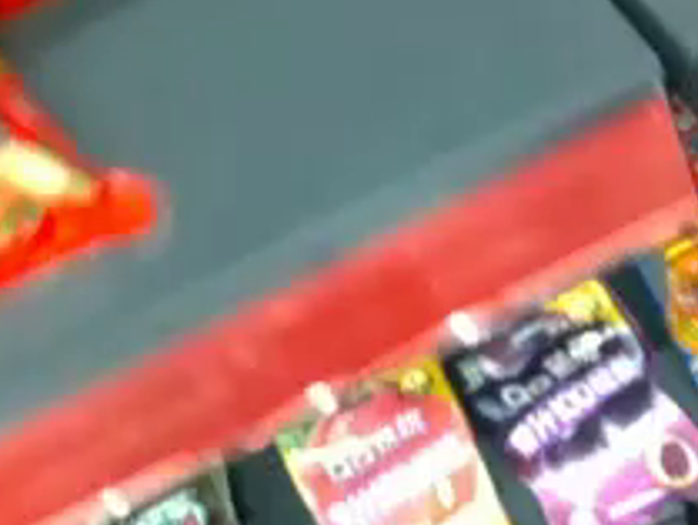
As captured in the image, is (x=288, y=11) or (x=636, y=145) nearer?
(x=636, y=145)

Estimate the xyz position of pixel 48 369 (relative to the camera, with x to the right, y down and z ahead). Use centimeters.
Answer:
(-8.9, 3.2, 31.8)

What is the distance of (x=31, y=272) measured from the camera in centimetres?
33.7

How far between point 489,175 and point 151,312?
0.346 feet

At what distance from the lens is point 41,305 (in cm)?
33.1

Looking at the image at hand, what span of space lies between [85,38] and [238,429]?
0.16 metres

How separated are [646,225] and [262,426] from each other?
129 mm

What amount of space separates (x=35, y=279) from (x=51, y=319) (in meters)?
0.02

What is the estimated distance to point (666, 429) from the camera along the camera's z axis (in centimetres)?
66.5

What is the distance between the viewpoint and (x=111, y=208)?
33.3 centimetres

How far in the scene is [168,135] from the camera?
0.35 metres

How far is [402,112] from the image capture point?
33.2cm

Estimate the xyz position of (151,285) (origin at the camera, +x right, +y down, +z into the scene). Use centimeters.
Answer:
(-5.9, 0.7, 32.3)

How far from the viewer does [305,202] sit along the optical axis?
32.3 centimetres

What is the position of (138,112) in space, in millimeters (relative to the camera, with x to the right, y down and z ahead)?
(-71, -50, 364)

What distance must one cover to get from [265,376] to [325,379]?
18 millimetres

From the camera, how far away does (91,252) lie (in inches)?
13.22

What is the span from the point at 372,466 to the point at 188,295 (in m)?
0.39

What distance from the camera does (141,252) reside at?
0.33 metres
